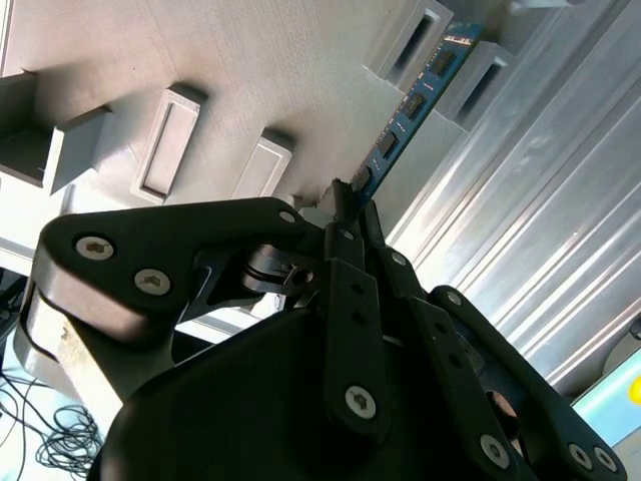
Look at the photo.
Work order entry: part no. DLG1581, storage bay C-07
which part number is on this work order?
The part number is DLG1581.
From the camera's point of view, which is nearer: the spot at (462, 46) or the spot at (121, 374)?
the spot at (121, 374)
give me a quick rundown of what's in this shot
A black robot gripper is holding a narrow blue-green circuit board with dark chips over a metallic grey surface. Several grey slotted blocks sit on that surface, with ridged shiny metal along the right side. Some tangled dark cables are visible at the lower left.
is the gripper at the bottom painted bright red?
No, the gripper is black.
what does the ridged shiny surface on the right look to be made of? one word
Metal
